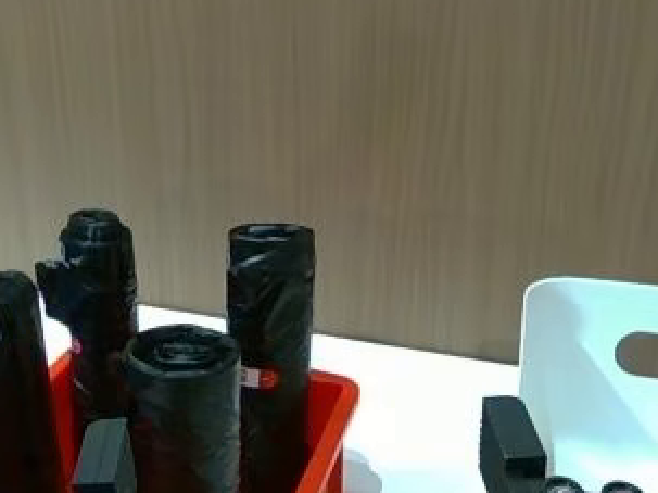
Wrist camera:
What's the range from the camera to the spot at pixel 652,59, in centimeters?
52.8
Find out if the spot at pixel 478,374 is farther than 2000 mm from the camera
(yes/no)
no
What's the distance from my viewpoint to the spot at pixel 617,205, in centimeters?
57.2
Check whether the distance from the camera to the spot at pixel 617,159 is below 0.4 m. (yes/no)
no
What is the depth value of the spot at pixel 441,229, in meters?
0.613
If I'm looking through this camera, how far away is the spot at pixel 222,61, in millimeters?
606
